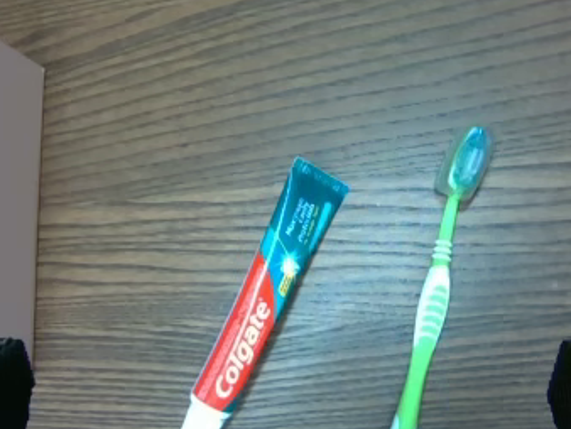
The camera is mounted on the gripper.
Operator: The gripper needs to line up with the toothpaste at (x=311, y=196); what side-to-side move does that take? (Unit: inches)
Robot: right 0.5 inches
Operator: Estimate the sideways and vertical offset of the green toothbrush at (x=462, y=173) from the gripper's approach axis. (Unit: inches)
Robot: right 3.2 inches; down 1.4 inches
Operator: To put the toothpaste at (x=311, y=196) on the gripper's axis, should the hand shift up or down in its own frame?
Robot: down
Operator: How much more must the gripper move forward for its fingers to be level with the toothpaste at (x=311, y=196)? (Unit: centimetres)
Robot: 17.0 centimetres
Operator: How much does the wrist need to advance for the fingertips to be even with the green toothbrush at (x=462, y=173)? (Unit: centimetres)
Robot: 15.9 centimetres
